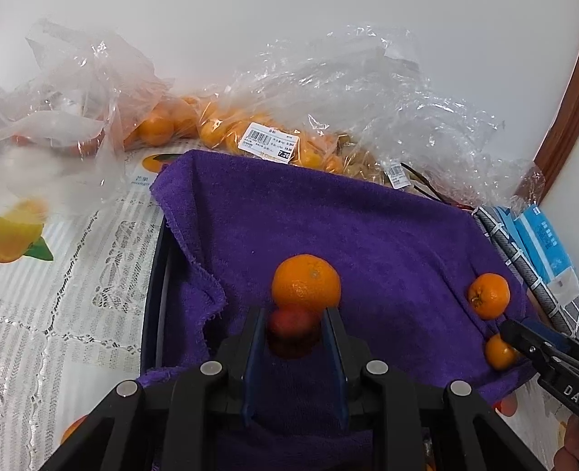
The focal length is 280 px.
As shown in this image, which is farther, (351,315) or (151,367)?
(351,315)

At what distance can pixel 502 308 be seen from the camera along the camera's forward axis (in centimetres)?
19.2

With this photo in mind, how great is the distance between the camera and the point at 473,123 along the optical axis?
1.034 feet

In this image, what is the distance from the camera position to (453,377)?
0.158 m

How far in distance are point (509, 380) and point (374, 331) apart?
110 millimetres

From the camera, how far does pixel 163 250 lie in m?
0.134

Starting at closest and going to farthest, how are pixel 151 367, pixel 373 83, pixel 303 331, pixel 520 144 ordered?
pixel 151 367
pixel 303 331
pixel 373 83
pixel 520 144

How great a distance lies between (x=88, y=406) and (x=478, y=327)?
290mm

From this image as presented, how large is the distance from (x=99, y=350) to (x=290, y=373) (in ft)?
0.336

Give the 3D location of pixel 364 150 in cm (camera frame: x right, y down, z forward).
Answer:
(9.1, -10.4, 32.3)

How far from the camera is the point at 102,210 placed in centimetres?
17.9

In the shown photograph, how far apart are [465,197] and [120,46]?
0.452 m

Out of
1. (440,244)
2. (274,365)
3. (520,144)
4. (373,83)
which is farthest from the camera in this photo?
(520,144)

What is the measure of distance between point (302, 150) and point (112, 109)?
0.647 ft

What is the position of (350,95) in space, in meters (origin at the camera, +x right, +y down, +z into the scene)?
(0.081, -0.186, 0.332)

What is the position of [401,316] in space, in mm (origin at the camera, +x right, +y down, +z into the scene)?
(82, 59, 189)

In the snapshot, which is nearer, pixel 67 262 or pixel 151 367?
pixel 151 367

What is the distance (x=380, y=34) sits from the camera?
0.295 m

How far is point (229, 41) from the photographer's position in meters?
0.292

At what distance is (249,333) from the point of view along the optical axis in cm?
9.5

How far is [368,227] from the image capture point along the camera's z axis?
260mm

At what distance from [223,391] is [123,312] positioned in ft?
0.316

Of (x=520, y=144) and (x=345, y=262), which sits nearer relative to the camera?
(x=345, y=262)
